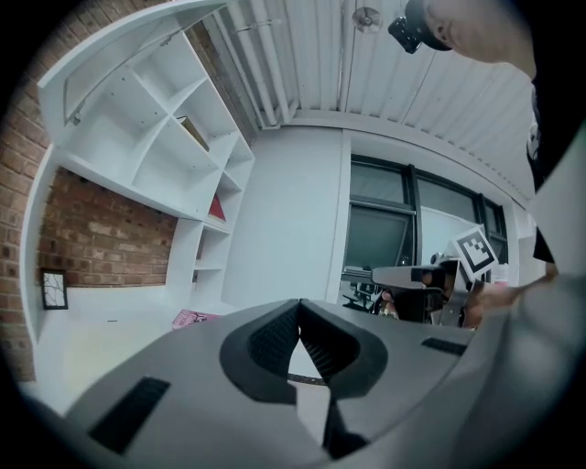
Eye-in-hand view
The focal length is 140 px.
If you stretched a string from the surface at (240, 211) straight to the surface at (276, 351), how long would it be?
4.5 feet
Tell me the distance between the camera and the surface at (242, 151).
3.1 feet
What's the depth to the surface at (240, 211)?
4.3 feet
Estimate how far from the lens the surface at (397, 125) is.
4.0 feet
How far is the surface at (363, 214) from where the picture was taken?
4.9 feet
Could you estimate how far the surface at (271, 260) is from the camera?
3.8 feet
From the camera's point of view, how much farther is the surface at (320, 201) than the surface at (276, 351)?
3.8 feet
